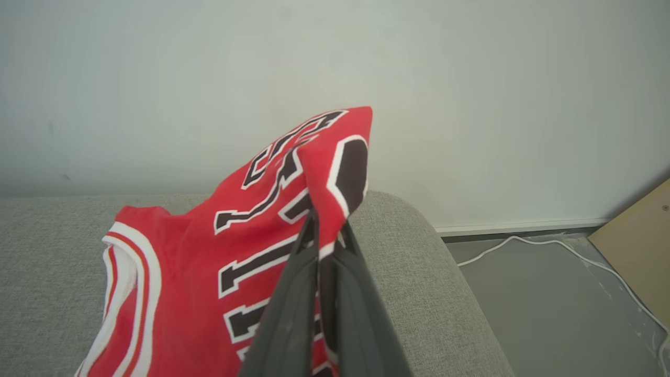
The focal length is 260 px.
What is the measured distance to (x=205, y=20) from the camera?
0.926 ft

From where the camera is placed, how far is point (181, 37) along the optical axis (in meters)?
0.28

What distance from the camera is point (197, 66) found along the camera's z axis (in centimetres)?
29.7

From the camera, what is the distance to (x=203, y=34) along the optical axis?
28.7 centimetres

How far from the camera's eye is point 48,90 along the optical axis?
28.9 cm

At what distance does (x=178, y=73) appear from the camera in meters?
0.29

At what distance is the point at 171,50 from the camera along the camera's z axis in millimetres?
287

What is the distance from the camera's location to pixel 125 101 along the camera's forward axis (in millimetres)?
314
